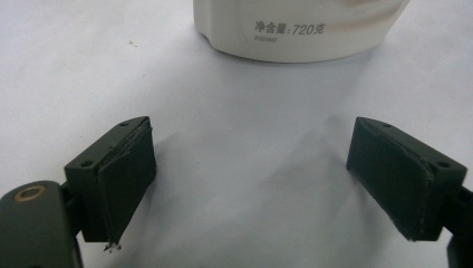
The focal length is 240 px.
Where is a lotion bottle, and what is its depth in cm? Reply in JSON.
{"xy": [296, 28], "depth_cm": 10.2}
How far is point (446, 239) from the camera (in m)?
0.089
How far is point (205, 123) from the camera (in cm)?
11.1
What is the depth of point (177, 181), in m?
0.101
